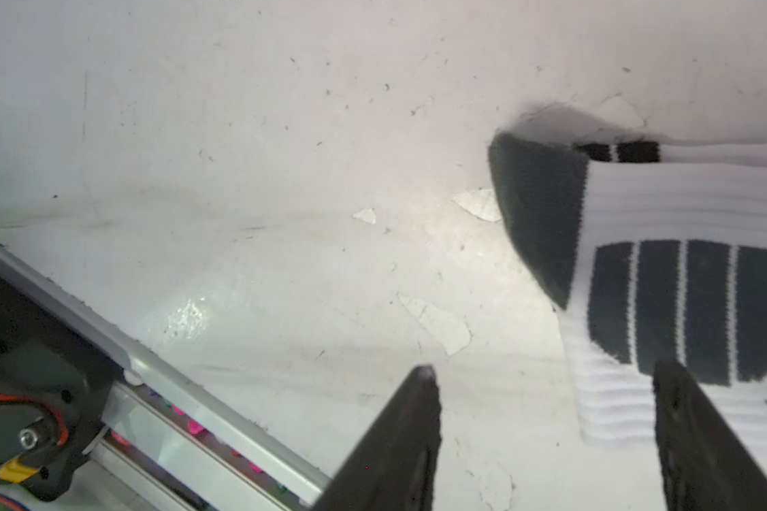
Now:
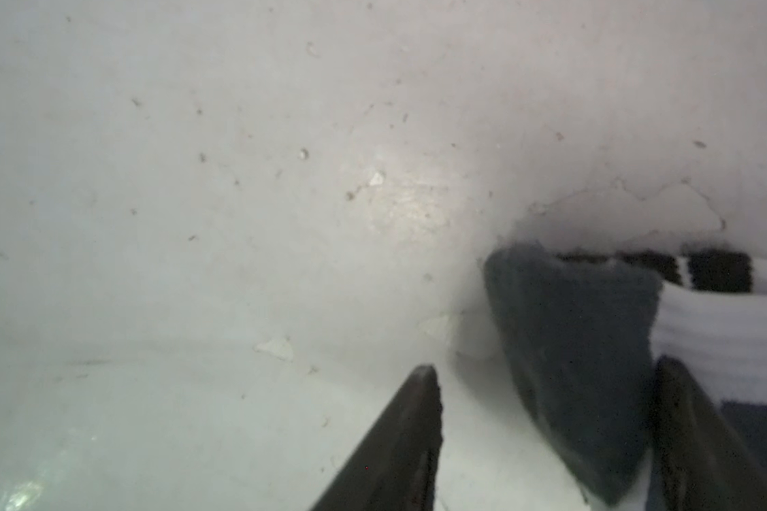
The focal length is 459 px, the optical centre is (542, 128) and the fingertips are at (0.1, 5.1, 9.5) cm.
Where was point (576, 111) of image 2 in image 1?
[548, 53]
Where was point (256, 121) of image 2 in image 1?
[360, 68]
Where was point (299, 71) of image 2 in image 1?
[385, 36]
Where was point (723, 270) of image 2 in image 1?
[639, 151]
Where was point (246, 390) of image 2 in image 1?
[346, 245]
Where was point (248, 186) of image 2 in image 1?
[353, 109]
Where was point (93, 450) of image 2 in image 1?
[251, 290]
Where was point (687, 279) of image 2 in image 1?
[615, 157]
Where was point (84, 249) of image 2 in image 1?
[256, 153]
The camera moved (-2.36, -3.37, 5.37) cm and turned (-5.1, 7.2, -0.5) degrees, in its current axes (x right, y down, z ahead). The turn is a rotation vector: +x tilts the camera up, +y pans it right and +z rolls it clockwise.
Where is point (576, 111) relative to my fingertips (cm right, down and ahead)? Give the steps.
Same point in image 1: (548, 53)
Lens distortion: small
Without the rotation = (548, 53) rotated by (5.1, -7.2, 0.5) degrees = (490, 9)
Shift in y = 9 − 111 = -102 px
Pixels from centre = 9 − 128 = -119 px
Depth = (focal length × move down − pixels from centre × move ahead) / shift = (459 × (-3.37) − (-119) × 5.37) / (-102) = (-1546.83 − (-639.03)) / (-102) = -907.8 / (-102) = 8.9 cm
Right of the camera = (x − centre x) × depth / focal length = (576 − 542) × 8.9 / 459 = 0.7 cm
Down from the camera = (y − centre y) × depth / focal length = (111 − 128) × 8.9 / 459 = -0.3 cm
From the fingertips = (right, down, depth) − fingertips = (0.7, -0.3, 8.9) − (0.1, 5.1, 9.5) = (0.6, -5.4, -0.6) cm
Would the fingertips close on that exact spot? no
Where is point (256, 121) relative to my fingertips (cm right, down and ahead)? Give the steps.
Same point in image 1: (360, 68)
Lens distortion: small
Without the rotation = (360, 68) rotated by (5.1, -7.2, 0.5) degrees = (286, 19)
Shift in y = 19 − 121 = -102 px
Pixels from centre = 19 − 128 = -109 px
Depth = (focal length × move down − pixels from centre × move ahead) / shift = (459 × (-3.37) − (-109) × 5.37) / (-102) = (-1546.83 − (-585.33)) / (-102) = -961.5 / (-102) = 9.4 cm
Right of the camera = (x − centre x) × depth / focal length = (256 − 542) × 9.4 / 459 = -5.9 cm
Down from the camera = (y − centre y) × depth / focal length = (121 − 128) × 9.4 / 459 = -0.1 cm
From the fingertips = (right, down, depth) − fingertips = (-5.9, -0.1, 9.4) − (0.1, 5.1, 9.5) = (-6.0, -5.2, -0.1) cm
Would the fingertips close on that exact spot? no
